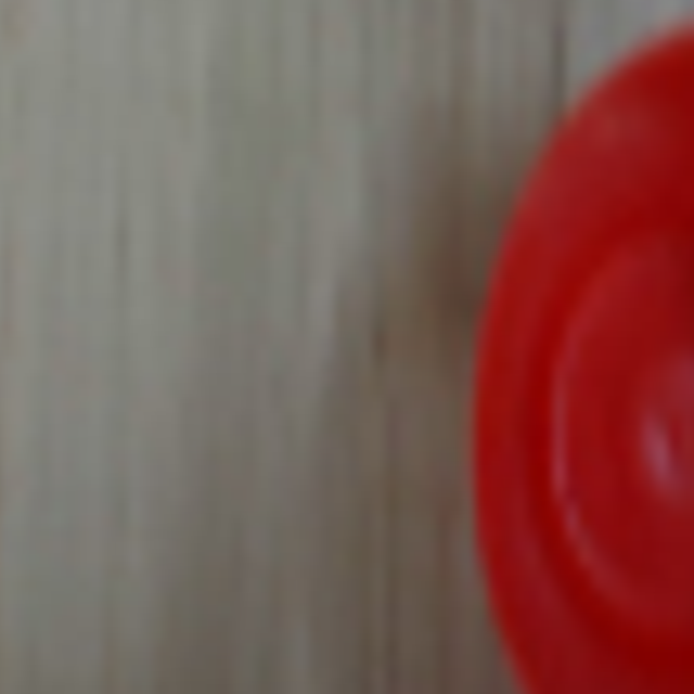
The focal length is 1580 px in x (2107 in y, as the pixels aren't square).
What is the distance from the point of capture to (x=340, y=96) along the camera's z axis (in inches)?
11.99

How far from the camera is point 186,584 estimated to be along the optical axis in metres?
0.312

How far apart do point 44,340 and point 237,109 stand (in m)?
0.050

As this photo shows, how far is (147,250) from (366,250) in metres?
0.043

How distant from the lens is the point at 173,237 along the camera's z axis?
313 millimetres

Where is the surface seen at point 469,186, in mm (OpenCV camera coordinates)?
(23, -23, 302)

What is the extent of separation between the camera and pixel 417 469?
0.306 m

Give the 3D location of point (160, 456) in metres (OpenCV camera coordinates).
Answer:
(-0.035, 0.015, 0.313)

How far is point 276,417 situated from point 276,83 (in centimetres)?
4.8

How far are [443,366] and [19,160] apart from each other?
0.289ft

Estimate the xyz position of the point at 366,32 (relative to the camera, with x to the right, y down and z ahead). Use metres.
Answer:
(0.003, -0.045, 0.304)

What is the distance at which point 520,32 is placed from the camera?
300 millimetres

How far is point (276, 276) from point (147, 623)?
2.13 inches

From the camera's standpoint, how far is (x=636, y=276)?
0.953 ft

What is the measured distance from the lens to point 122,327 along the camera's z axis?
314 millimetres

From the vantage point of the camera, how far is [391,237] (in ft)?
0.997

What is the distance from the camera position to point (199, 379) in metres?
0.313
